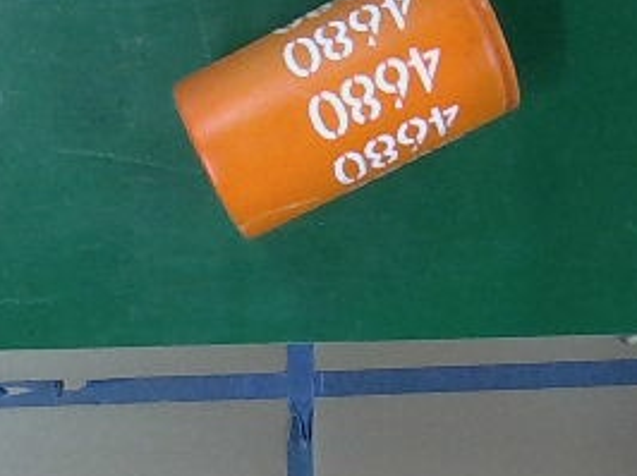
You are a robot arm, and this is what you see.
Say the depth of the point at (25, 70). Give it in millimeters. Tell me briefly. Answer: Estimated at 319 mm.
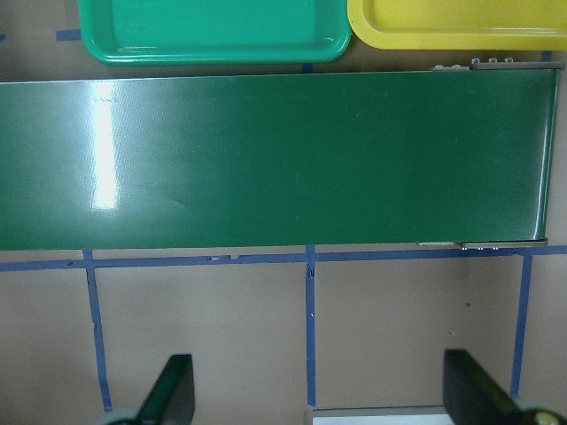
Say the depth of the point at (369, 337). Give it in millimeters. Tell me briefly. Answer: Estimated at 468 mm.
